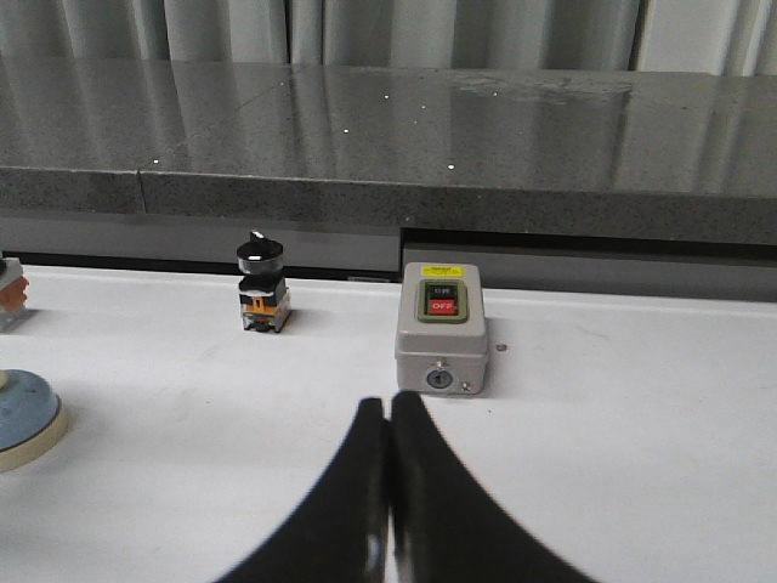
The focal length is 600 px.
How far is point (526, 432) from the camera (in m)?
0.370
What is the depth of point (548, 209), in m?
0.481
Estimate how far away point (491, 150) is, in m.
0.578
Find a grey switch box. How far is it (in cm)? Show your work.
Location: (441, 351)
Edges: (397, 327), (485, 330)
Span in pixels = √((485 - 397)² + (330 - 327)²) = 88 px
Actual span ≈ 5.6 cm
Distance = focal length · actual span / span in pixels = 600 · 5.6 / 88 = 38.2 cm
